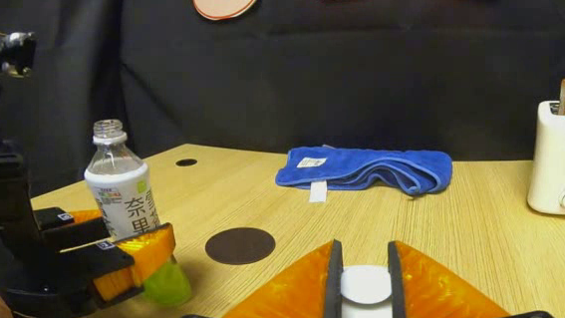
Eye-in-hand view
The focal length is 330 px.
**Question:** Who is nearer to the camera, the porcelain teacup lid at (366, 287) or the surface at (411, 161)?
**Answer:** The porcelain teacup lid at (366, 287).

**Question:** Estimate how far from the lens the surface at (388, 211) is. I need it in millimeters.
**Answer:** About 454 millimetres.

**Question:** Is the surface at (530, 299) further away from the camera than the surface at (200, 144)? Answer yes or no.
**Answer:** No.

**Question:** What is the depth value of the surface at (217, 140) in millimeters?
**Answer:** About 866 millimetres.

